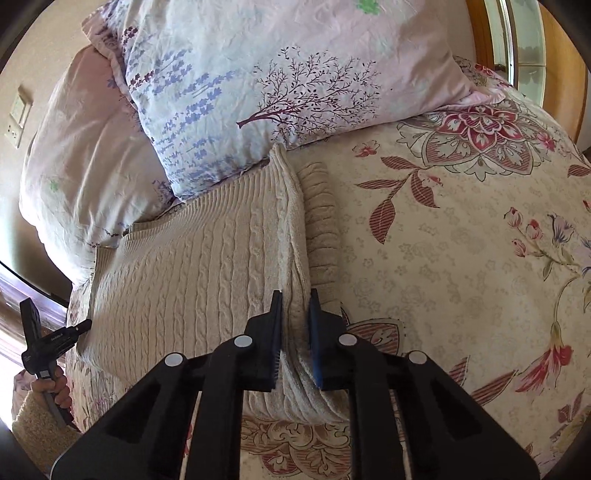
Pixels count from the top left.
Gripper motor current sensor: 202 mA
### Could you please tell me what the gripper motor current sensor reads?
The gripper motor current sensor reads 202 mA.

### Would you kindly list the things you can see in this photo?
I can see pillows, a folded knitted item, a floral bedspread, black grippers, a hand and a wall socket or switch.

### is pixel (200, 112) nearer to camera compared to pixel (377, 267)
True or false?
False.

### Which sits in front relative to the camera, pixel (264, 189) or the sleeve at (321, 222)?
Looks like the sleeve at (321, 222).

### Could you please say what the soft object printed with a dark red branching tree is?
It is a pillow in a pale, patterned pillowcase.

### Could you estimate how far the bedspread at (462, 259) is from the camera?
It's about 12 centimetres away.

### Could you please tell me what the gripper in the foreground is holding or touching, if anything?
A beige knitted fabric item.

